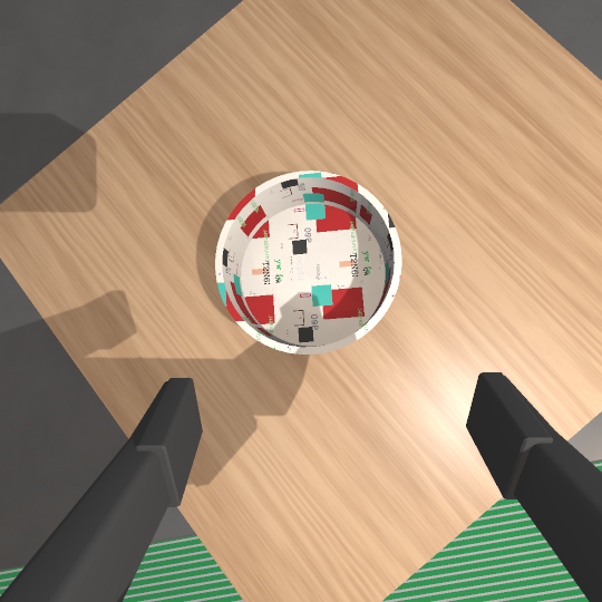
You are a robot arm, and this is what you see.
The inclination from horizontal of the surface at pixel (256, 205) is 90°.
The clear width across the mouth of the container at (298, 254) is 10.3 centimetres.
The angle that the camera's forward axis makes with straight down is 9°.
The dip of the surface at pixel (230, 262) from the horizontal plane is 90°.
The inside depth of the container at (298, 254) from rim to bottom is 4.2 centimetres.
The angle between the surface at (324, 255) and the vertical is 90°.
